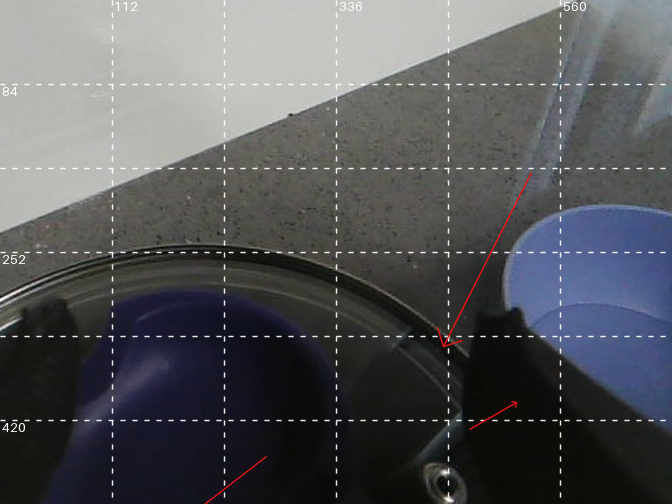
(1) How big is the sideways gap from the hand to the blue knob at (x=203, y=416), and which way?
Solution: left by 1.6 centimeters
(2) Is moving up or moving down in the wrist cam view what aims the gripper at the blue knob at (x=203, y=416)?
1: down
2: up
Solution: 1: down
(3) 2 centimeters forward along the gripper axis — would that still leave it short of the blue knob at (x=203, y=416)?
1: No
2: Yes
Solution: 2: Yes
